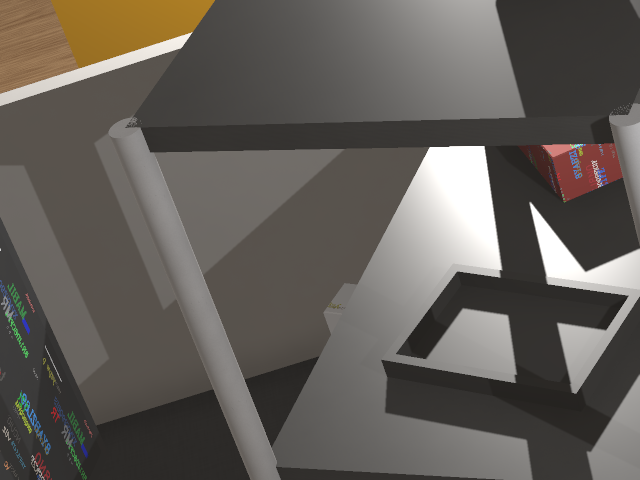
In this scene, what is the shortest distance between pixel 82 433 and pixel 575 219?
45.3 cm

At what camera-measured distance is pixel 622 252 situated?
4.570ft

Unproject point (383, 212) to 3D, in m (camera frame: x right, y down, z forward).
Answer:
(0.054, -0.023, 1.787)

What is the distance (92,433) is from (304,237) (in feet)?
0.853

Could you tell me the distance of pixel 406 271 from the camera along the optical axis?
1444 millimetres

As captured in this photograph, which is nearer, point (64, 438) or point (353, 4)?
point (353, 4)

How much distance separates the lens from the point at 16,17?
4.677 metres

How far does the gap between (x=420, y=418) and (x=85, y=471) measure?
16.69 inches

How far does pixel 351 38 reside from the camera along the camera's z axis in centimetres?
118.4

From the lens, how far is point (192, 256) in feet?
4.015

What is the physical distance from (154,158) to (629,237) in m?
0.375

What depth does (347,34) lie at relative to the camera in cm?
118.9

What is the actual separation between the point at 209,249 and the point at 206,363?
0.526 m

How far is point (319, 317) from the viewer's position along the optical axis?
1.839m

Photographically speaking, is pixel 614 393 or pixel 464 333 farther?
pixel 464 333

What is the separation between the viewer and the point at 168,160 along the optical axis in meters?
1.731

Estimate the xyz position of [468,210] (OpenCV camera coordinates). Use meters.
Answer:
(0.105, -0.021, 1.481)

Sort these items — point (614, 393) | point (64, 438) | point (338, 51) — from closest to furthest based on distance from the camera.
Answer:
1. point (338, 51)
2. point (614, 393)
3. point (64, 438)

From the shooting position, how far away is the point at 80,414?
165.1cm

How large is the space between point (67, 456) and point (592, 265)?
470 mm

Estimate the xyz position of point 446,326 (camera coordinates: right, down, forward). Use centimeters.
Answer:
(8.3, 5.7, 137.8)

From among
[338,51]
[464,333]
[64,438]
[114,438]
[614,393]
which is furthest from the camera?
[114,438]
